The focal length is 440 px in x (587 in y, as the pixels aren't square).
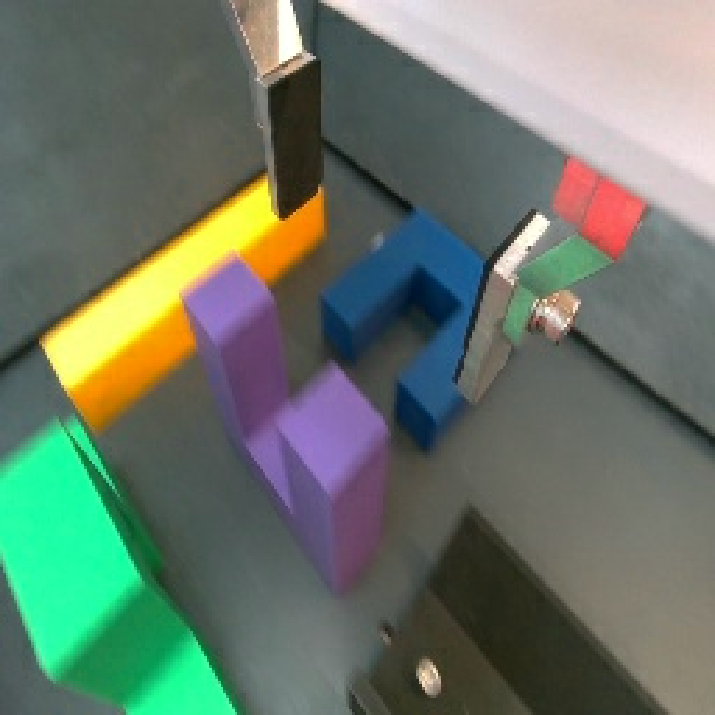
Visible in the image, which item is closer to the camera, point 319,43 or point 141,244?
point 141,244

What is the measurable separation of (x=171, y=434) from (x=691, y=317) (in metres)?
0.329

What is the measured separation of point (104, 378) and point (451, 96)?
0.287m

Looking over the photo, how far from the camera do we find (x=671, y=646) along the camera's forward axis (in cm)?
21.9

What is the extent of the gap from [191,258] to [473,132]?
21.8cm

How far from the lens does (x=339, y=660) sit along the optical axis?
0.708ft

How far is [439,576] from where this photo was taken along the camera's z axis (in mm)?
221

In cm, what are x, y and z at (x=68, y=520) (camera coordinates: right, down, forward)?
(-9.4, 4.0, 14.5)

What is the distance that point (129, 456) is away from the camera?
0.876ft

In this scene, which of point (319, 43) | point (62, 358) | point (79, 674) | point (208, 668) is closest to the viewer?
point (79, 674)

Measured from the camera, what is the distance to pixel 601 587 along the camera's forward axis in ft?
0.760

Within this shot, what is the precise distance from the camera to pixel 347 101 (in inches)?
15.44

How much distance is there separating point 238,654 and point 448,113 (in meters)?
0.312

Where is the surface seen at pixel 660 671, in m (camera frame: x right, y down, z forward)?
(0.153, 0.115, 0.214)

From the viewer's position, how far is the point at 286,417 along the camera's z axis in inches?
6.46

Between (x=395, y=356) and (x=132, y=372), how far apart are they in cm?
17.1

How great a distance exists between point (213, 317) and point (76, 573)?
8.6 centimetres

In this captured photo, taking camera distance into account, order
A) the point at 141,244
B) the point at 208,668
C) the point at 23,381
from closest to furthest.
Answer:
the point at 208,668
the point at 23,381
the point at 141,244

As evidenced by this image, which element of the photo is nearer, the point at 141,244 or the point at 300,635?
the point at 300,635

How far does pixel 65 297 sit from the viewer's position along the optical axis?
309 millimetres

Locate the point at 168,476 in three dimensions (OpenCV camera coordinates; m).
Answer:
(-0.108, 0.052, 0.261)

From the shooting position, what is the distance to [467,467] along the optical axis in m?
0.264

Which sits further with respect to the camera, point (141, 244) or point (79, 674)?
point (141, 244)
